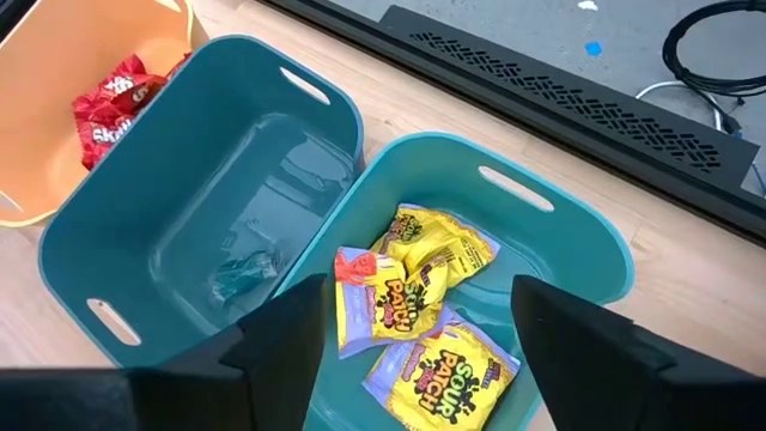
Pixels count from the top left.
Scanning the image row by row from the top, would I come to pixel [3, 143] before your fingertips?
Yes.

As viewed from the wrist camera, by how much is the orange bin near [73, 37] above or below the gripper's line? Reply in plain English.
Viewed through the wrist-mounted camera, the orange bin near [73, 37] is displaced vertically from the gripper's boresight by 0.085 meters up.

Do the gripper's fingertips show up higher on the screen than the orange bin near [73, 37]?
No.

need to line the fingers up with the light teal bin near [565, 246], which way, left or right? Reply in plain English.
With the gripper as reference, the light teal bin near [565, 246] sits to the right.

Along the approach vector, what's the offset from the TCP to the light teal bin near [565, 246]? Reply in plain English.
The along-axis distance from the fingertips to the light teal bin near [565, 246] works out to 0.107 meters.

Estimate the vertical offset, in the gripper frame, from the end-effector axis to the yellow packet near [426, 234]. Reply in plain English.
In the gripper's frame, the vertical correction needed to align with the yellow packet near [426, 234] is 0.041 meters down.

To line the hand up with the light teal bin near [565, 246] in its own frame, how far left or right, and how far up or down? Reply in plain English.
The sideways and vertical offset from the gripper's axis to the light teal bin near [565, 246] is 0.094 meters to the right and 0.037 meters down.

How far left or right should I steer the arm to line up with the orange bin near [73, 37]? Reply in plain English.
Relative to the jaws, the side-to-side position of the orange bin near [73, 37] is 0.277 meters to the left.

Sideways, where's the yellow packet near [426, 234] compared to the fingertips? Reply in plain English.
Compared with the fingertips, the yellow packet near [426, 234] sits off to the side by 0.017 meters to the right.

